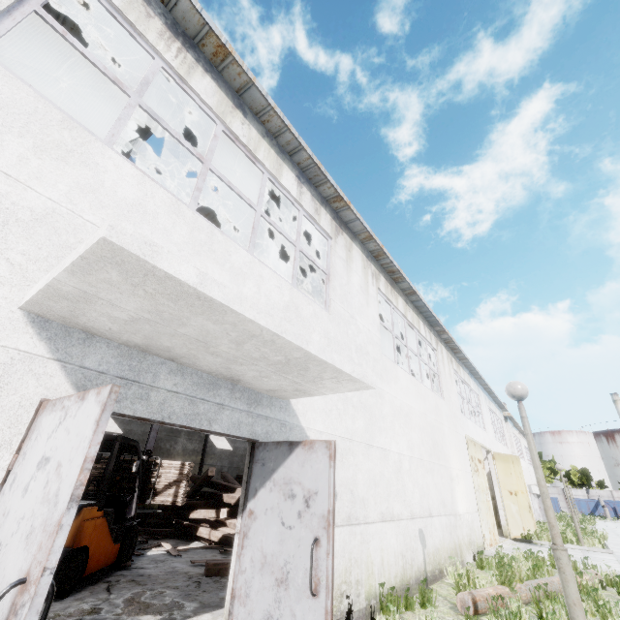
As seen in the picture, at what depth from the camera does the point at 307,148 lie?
6.58 meters

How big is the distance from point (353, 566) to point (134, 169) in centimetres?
648

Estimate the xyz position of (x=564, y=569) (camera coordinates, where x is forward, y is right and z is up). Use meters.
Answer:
(3.82, 3.13, -3.19)

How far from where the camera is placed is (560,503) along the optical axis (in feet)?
170

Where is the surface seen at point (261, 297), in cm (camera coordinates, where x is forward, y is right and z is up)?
(479, -76, 19)

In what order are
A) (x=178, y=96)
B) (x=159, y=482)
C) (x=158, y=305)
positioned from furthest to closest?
1. (x=159, y=482)
2. (x=178, y=96)
3. (x=158, y=305)

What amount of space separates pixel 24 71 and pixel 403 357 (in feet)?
49.8

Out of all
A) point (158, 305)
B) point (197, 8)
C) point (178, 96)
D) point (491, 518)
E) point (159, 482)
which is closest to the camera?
point (158, 305)

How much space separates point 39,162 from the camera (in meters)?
2.80

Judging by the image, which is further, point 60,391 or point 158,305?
point 60,391

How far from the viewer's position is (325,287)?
6.74 meters

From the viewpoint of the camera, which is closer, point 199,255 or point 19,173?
point 19,173

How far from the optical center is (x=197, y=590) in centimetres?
545

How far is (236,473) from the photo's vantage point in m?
22.5

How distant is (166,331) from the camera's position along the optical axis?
8.71 ft

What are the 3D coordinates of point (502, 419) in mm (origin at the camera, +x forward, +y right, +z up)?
(24078, 14936, -8540)

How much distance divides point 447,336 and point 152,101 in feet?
43.4

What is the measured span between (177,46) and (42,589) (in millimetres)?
6235

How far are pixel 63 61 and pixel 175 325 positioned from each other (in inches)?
255

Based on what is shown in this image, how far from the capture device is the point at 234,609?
3.19 meters

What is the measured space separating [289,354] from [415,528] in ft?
22.0

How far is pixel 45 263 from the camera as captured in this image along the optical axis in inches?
104

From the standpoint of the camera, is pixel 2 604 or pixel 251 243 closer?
pixel 2 604
